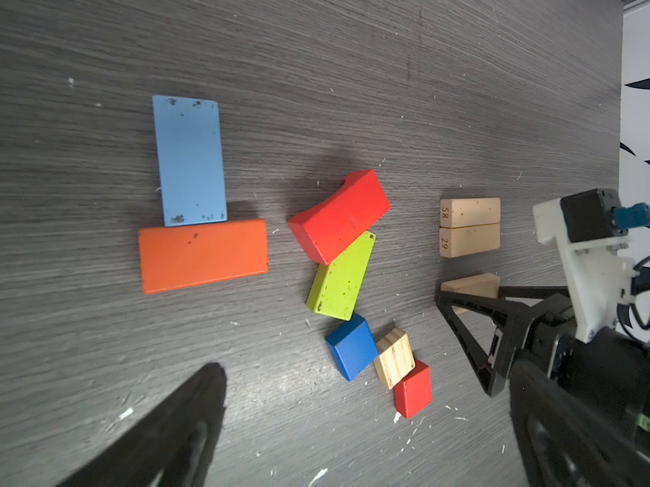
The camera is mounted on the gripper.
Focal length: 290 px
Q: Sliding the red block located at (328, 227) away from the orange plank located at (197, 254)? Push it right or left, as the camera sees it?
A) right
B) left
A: A
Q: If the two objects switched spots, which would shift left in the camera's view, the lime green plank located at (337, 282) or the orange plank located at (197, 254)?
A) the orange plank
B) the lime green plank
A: B
